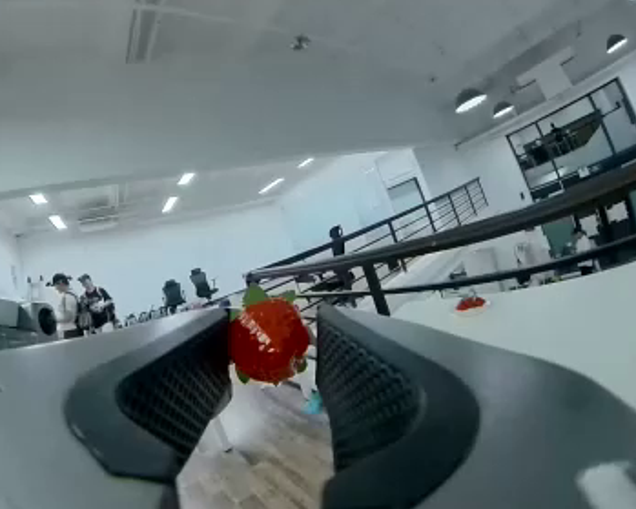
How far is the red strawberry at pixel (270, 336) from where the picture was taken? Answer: 0.10 m
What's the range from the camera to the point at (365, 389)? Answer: 0.08 m
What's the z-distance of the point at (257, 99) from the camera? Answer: 2.89 m
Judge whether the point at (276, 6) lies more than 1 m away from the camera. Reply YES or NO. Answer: YES
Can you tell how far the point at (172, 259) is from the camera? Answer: 6.91 m
